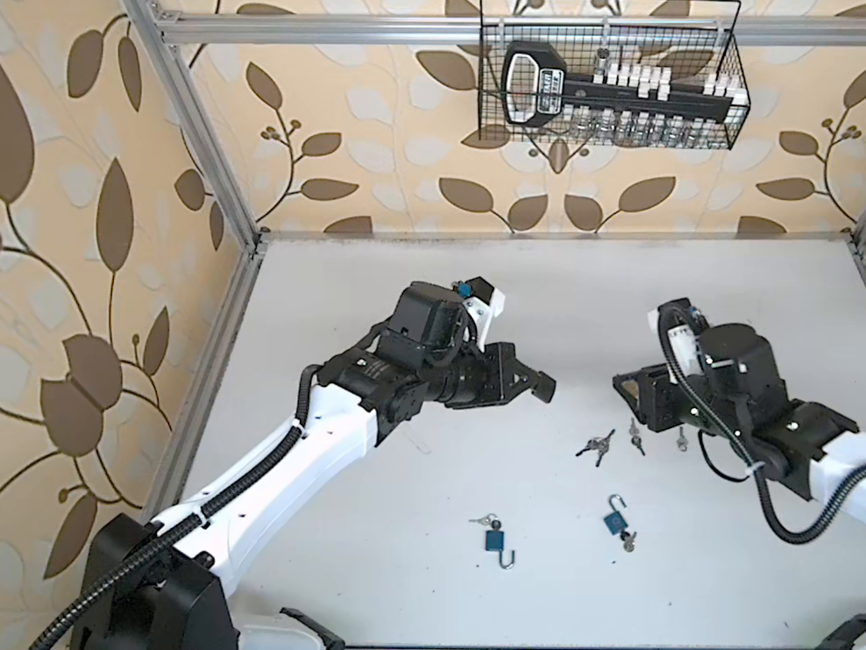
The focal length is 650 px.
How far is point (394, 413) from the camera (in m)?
0.579
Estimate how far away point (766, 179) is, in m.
1.161
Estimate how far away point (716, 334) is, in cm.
66.0
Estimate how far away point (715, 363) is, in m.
0.633
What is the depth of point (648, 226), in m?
1.248
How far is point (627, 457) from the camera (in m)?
0.952
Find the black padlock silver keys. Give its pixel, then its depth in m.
(599, 445), 0.956 m
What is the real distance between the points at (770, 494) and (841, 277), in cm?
72.1
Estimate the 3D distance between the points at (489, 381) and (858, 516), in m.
0.369
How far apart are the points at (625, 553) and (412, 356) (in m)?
0.444
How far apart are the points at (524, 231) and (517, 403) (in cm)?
58.0
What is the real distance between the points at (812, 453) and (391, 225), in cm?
87.2
